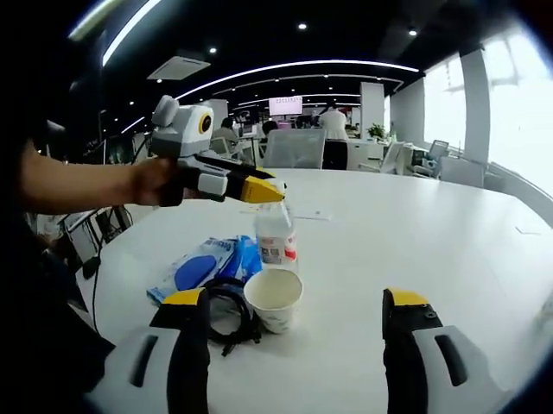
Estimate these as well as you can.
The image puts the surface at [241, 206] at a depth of 0.645 metres.
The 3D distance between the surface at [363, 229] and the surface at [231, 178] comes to 0.391 metres.
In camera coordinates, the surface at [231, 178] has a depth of 0.186 metres.
